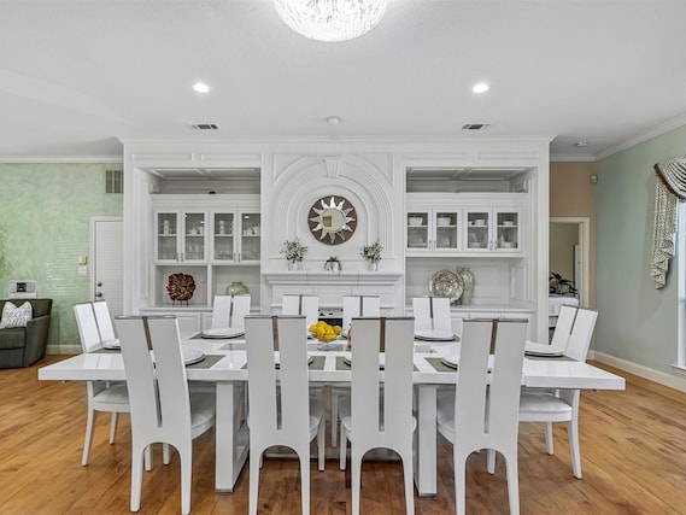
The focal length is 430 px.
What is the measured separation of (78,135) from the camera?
473cm

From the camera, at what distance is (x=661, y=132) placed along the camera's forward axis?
4.57 m

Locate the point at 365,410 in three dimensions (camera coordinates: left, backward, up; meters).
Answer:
(-0.11, -2.02, -0.72)

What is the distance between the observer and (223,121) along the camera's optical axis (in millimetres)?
4296

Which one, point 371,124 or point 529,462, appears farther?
point 371,124

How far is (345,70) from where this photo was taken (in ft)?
10.4

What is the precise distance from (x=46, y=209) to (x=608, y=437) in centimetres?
681

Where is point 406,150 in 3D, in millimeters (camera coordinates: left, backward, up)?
(-726, -4899, 1226)

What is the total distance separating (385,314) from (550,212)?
272cm

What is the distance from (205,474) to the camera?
252 centimetres

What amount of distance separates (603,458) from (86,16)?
4.21 m

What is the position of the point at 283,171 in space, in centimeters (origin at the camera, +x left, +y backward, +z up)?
(69, -491, 99)

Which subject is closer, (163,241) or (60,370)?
(60,370)

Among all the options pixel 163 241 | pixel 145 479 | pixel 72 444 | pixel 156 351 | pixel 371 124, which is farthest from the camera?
pixel 163 241

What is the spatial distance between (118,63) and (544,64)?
10.0 ft

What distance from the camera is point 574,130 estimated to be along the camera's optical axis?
4662 mm

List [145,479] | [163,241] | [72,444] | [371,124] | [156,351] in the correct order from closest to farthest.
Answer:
[156,351] < [145,479] < [72,444] < [371,124] < [163,241]

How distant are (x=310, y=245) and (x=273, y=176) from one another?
0.91 meters

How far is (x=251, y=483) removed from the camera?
6.66 feet

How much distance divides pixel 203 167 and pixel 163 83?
159cm

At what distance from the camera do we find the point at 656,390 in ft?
14.5

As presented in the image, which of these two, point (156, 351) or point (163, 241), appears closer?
point (156, 351)

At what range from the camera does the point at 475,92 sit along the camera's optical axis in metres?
3.60
